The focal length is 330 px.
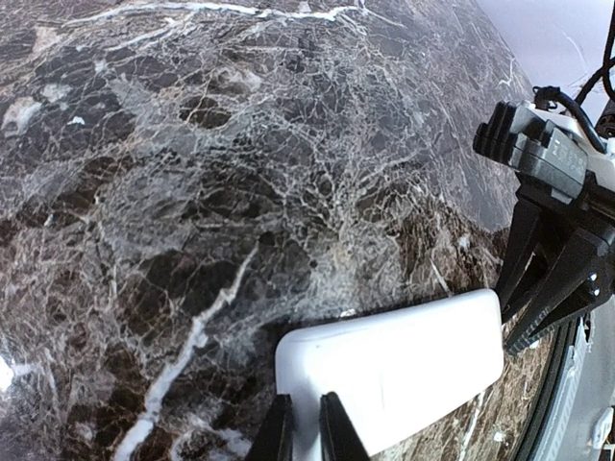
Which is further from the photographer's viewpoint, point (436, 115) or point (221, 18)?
point (436, 115)

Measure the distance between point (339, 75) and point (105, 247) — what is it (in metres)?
0.14

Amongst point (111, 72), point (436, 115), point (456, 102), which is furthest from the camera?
point (456, 102)

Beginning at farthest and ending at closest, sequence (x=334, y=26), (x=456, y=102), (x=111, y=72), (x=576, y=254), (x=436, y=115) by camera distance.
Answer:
(x=456, y=102)
(x=436, y=115)
(x=334, y=26)
(x=576, y=254)
(x=111, y=72)

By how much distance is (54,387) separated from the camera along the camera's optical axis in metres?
0.07

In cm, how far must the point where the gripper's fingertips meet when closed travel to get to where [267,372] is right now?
2.2

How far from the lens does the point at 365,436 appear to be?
0.10m

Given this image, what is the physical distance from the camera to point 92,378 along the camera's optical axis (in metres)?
0.08

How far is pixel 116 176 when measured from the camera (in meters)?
0.10

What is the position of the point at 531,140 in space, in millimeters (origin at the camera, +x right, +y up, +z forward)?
(88, 34, 100)

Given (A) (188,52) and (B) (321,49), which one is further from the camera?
(B) (321,49)

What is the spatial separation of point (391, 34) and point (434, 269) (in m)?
0.17

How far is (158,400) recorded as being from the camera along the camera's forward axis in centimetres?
8.8

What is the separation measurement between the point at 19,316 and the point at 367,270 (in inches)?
5.23

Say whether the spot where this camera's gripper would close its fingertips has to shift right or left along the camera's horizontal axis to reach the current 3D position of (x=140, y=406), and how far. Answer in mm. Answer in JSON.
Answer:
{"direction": "left", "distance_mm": 52}

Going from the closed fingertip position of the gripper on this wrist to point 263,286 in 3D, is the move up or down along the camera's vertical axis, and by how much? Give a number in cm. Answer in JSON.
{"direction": "up", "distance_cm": 3.5}

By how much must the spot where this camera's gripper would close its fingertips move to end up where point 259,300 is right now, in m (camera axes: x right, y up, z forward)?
(-0.016, 0.030, 0.021)

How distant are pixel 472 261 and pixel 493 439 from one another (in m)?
0.13

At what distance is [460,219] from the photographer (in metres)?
0.19

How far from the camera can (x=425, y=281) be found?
0.517 ft

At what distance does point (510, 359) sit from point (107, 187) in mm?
260

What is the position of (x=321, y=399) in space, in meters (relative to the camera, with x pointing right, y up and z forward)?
(0.006, -0.048, 0.087)

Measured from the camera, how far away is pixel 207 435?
0.304 ft

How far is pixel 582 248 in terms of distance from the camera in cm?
12.4

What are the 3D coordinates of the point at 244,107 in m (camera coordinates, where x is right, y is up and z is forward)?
(-0.022, 0.051, 0.127)

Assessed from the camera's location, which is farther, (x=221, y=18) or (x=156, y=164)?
(x=221, y=18)

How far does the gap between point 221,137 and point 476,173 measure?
0.18m
